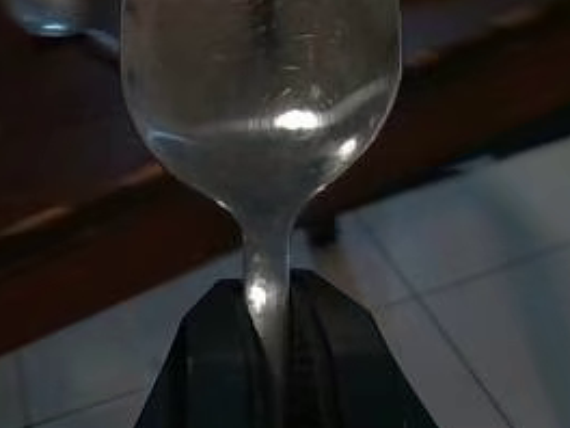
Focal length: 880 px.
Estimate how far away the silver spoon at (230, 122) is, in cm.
12.9
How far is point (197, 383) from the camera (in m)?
0.083
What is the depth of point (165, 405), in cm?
8.3
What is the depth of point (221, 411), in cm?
7.9
